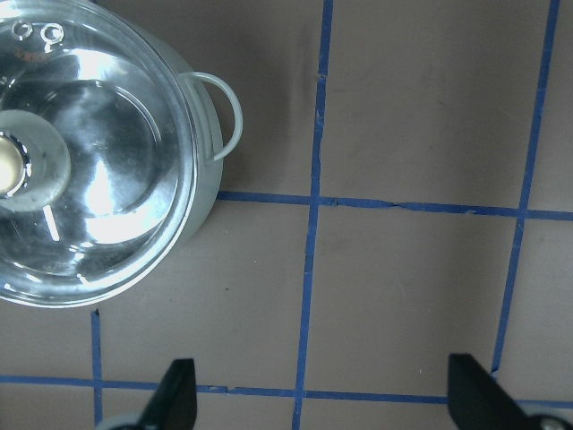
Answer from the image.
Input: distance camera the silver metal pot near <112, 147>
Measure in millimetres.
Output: 411
